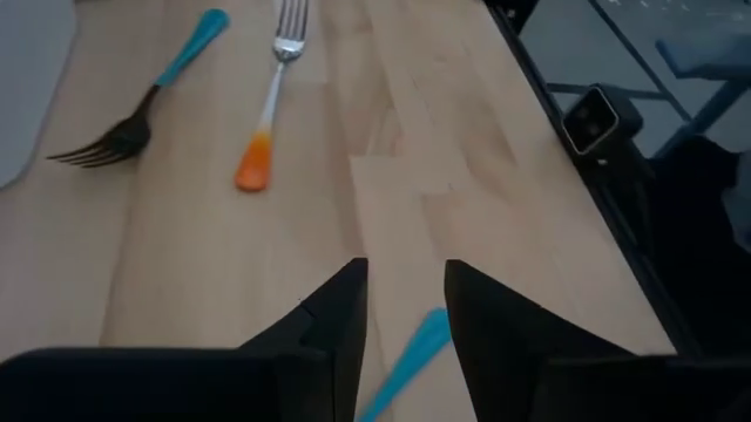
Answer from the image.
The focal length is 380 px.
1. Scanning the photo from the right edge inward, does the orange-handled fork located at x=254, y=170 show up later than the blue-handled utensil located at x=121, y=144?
no
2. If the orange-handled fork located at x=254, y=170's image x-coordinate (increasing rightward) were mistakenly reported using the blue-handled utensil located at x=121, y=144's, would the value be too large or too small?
too small
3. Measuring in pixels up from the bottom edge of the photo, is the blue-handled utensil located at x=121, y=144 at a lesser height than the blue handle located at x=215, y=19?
yes
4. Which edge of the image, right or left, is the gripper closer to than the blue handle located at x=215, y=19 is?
right
